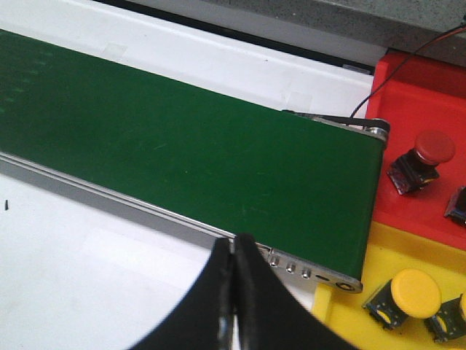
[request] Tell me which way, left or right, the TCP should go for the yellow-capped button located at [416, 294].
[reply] Right.
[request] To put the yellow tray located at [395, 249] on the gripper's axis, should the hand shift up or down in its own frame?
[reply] Down.
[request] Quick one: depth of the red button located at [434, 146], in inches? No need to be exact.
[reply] 14 in.
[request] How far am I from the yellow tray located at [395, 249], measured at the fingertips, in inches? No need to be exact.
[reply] 12 in.
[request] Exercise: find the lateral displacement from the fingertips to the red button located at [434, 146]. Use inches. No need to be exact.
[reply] Right 8 in.
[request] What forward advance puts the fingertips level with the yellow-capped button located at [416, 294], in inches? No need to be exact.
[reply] 5 in.
